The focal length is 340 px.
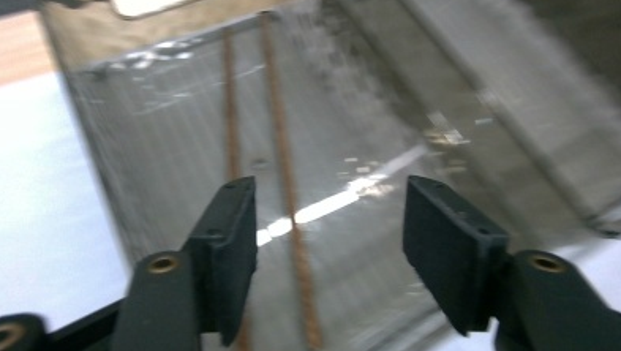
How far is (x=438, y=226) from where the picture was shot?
0.085m

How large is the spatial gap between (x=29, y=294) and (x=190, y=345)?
0.203 meters

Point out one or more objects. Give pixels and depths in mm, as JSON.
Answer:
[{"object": "chopsticks", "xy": [285, 171], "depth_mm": 231}]

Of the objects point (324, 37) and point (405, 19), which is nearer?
point (405, 19)

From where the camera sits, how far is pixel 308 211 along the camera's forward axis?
0.222 meters

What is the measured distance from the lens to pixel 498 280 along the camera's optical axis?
7.3cm

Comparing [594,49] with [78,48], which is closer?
[78,48]

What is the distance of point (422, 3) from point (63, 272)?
0.350 metres

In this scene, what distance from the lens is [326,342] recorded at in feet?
0.628

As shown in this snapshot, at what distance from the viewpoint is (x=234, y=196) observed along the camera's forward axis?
94mm

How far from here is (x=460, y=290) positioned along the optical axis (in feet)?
0.251

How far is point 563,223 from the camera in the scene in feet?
0.545

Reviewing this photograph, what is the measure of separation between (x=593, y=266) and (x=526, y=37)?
0.195m

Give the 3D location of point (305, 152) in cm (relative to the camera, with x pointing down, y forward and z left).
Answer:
(-1.6, 23.9, 0.3)

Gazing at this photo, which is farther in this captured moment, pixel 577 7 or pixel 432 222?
pixel 577 7

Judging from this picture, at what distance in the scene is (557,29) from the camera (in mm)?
280

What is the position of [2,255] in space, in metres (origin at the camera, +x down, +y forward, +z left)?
(0.047, 0.194, 0.180)

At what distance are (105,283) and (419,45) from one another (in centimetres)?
23.0
